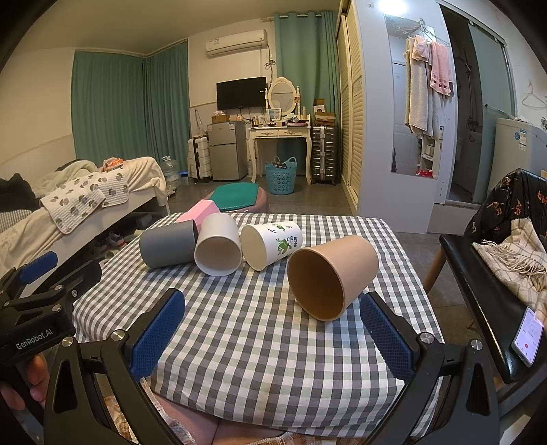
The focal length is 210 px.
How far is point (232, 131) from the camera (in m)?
2.43
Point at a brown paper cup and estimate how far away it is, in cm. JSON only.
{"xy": [329, 291], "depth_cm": 26.6}
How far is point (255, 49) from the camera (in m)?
2.13
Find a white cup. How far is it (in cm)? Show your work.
Location: (265, 243)
Edge pixels: (269, 223), (273, 262)
Apparent span = sqrt((273 - 269)^2 + (262 - 223)^2) = 39 px
True span ≈ 5.8 cm
Depth = focal length * true span / apparent span = 210 * 5.8 / 39 = 31.2 cm
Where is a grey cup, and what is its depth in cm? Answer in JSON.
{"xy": [170, 244], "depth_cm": 31.5}
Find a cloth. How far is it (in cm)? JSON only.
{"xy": [245, 356], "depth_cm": 18.8}
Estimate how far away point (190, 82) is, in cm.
252.5
